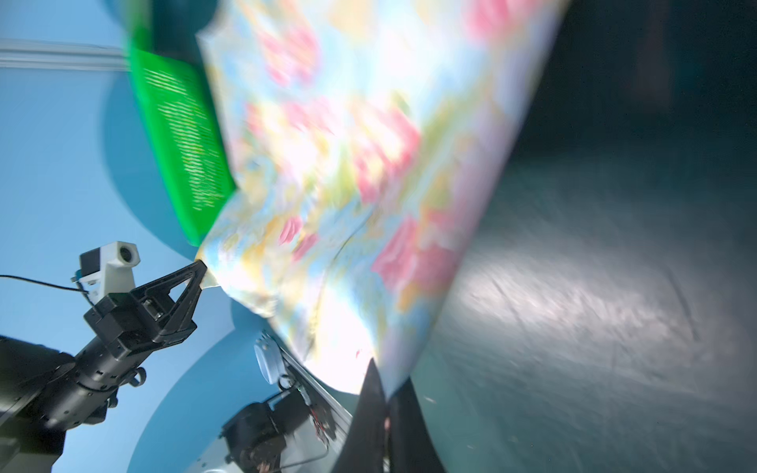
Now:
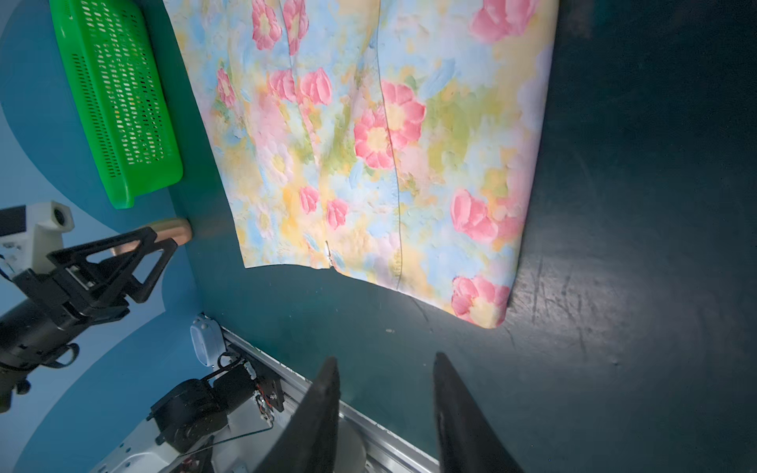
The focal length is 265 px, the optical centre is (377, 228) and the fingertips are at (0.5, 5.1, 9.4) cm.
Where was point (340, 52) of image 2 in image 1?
[344, 82]
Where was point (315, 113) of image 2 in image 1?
[323, 144]
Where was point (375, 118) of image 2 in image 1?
[373, 147]
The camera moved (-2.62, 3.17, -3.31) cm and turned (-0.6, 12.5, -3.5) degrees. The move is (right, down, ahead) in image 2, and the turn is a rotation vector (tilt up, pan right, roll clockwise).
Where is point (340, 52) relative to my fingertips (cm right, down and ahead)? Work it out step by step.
In image 1: (344, 82)
Lens distortion: small
Corrected for the turn = (344, 82) rotated by (0.6, -12.5, 3.5) degrees = (292, 67)
Disparity in x = 292 − 340 = -48 px
Pixels from centre = 292 − 377 = -85 px
Depth = (focal length × move right − pixels from centre × move ahead) ÷ disparity = (265 × (-2.62) − (-85) × (-3.31)) ÷ (-48) = (-694.3 − 281.35) ÷ (-48) = -975.65 ÷ (-48) = 20.3 cm
Right of the camera ≈ -2.8 cm
Down from the camera ≈ -12.6 cm
Offset = (right, down, depth) − fingertips = (-2.8, -12.6, 20.3) − (0.5, 5.1, 9.4) = (-3.3, -17.7, 10.9) cm
Is that point where the fingertips would close? no
